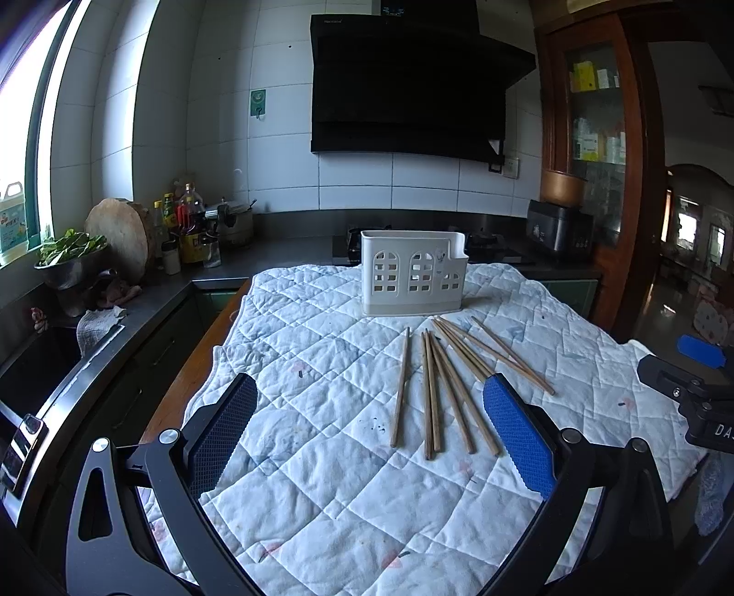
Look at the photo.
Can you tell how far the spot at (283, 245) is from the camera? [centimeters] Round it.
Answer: 108 cm.
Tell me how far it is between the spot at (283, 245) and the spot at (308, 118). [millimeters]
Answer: Estimated: 577 mm.
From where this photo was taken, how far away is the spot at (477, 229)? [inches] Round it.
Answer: Maybe 51 in.
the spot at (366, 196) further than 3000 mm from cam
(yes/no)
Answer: no
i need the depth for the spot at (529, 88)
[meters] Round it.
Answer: Approximately 1.04 m.
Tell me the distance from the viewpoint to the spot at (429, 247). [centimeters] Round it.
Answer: Estimated at 46 cm.
